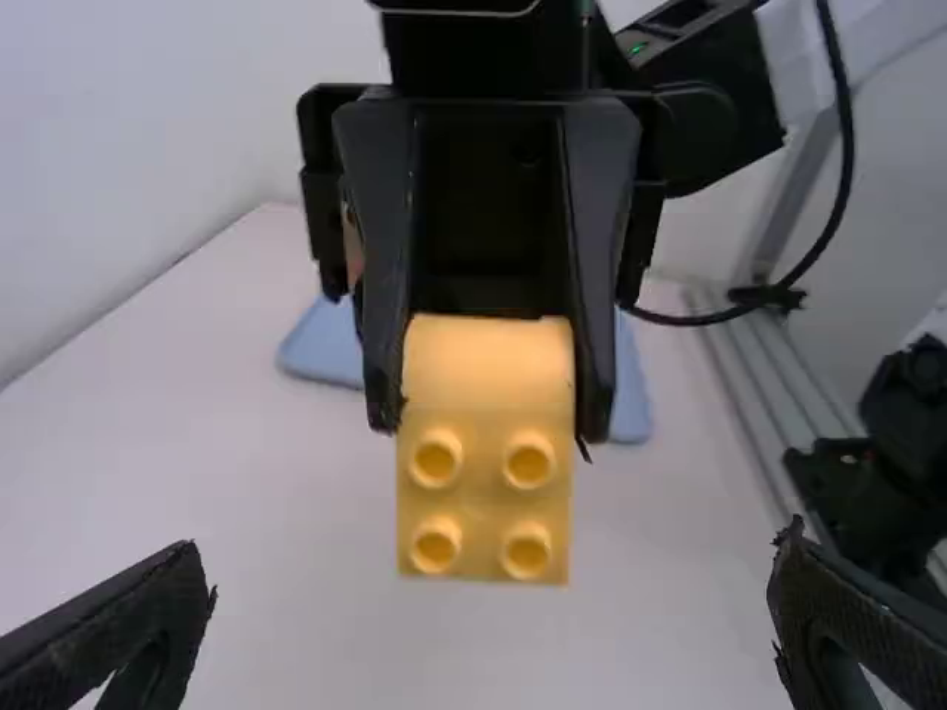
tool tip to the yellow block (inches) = 0.8
